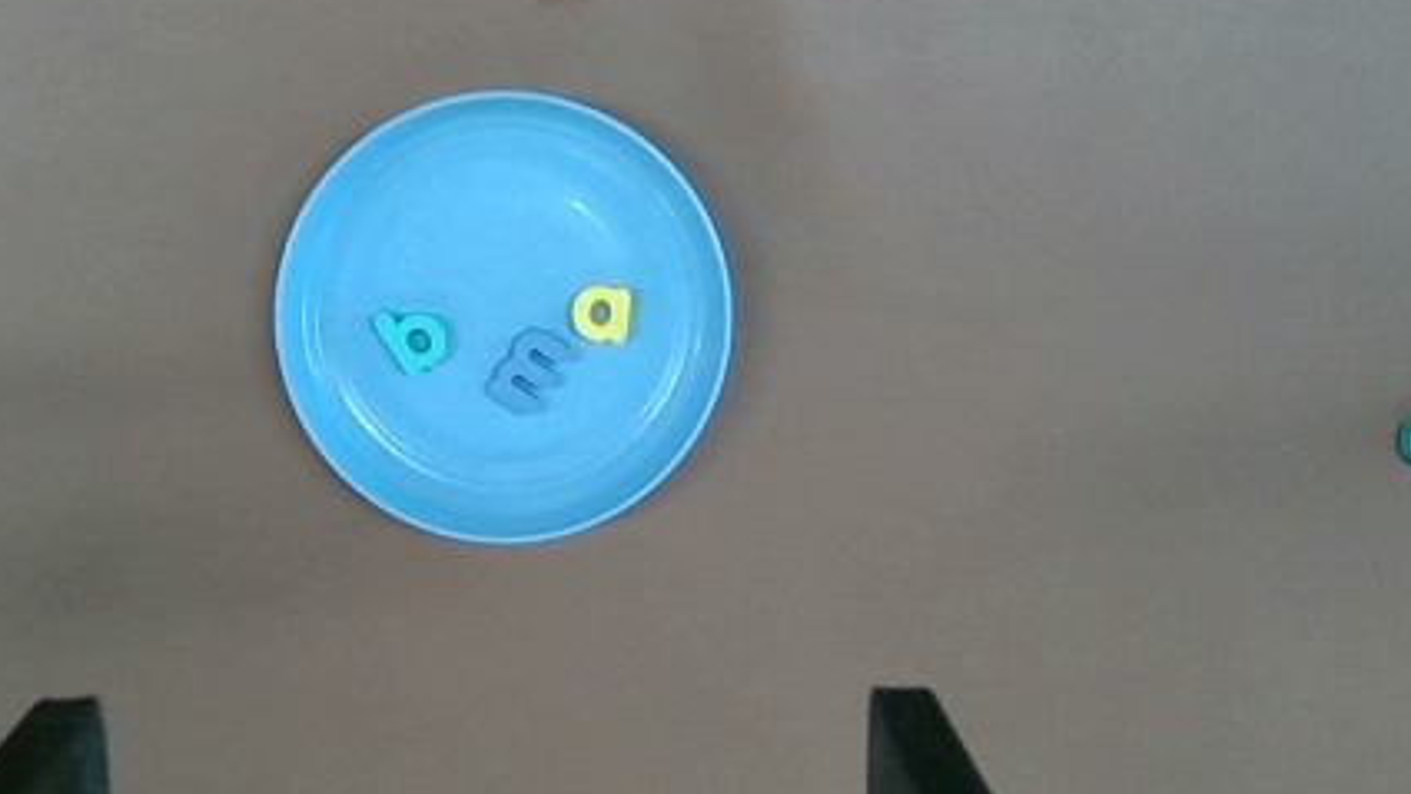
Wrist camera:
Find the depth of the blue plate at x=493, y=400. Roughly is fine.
about 0.58m

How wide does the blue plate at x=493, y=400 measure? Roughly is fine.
about 0.20m

